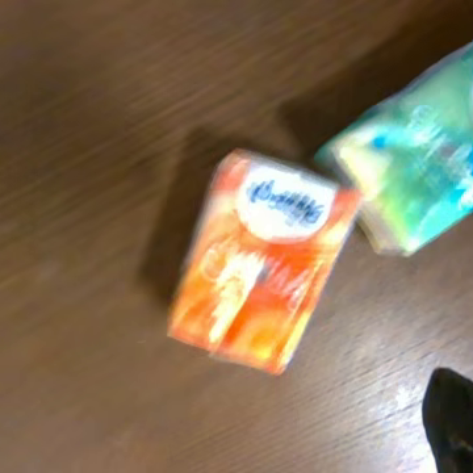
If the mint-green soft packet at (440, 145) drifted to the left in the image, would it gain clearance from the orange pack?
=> no
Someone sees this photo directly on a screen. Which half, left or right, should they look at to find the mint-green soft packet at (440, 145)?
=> right
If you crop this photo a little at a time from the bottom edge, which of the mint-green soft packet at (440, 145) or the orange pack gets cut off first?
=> the orange pack
